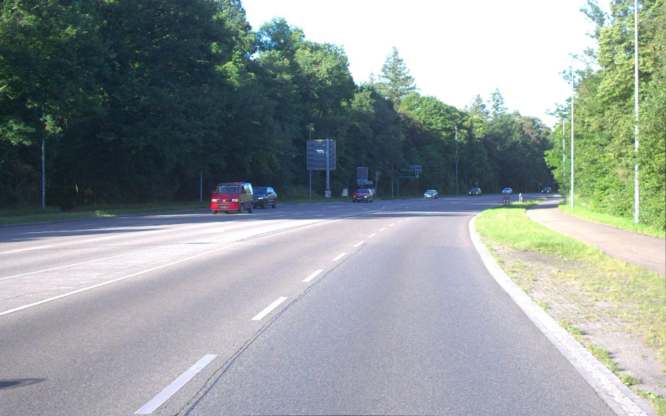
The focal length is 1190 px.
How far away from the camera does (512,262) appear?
27.4 meters

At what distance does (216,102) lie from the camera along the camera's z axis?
79012 millimetres

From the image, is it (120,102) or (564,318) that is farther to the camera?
(120,102)

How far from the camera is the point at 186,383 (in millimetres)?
9683

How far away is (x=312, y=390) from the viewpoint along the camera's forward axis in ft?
31.0

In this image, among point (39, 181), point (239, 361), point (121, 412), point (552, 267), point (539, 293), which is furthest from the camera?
point (39, 181)

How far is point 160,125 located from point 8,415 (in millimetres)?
68608

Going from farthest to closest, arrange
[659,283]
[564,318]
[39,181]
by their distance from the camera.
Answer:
[39,181] > [659,283] > [564,318]

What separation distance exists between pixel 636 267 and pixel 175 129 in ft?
175

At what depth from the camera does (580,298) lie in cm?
1823

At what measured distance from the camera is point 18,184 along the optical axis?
70.8 metres

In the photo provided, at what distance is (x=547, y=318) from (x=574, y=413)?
21.8ft

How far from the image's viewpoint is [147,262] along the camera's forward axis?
24.7 m

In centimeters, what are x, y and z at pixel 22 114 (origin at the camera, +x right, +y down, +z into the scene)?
(-1691, -484, 6515)

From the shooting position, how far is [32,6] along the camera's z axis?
59867 mm

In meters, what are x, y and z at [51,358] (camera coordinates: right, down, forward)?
(-2.57, 1.42, 10.94)

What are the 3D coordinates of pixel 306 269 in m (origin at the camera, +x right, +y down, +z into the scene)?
(-0.48, 1.28, 23.36)

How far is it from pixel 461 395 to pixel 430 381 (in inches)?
28.7

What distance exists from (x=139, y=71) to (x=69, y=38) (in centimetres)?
1596

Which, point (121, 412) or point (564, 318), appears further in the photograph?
point (564, 318)

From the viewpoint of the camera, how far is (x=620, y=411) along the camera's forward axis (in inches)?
347

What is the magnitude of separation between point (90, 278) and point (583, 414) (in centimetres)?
1306

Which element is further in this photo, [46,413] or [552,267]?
[552,267]
